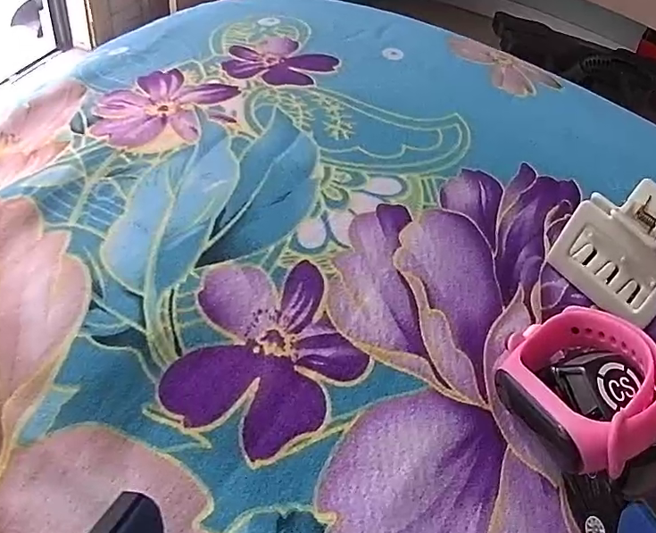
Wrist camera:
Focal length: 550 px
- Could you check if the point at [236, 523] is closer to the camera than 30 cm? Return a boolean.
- True
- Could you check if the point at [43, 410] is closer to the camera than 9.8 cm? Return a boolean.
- False
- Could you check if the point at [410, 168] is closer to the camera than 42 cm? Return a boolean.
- True
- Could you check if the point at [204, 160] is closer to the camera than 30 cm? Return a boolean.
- True
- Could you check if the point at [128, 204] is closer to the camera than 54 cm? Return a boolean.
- True
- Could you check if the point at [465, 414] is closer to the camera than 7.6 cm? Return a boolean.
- False
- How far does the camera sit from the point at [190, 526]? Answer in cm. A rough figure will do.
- 14 cm.
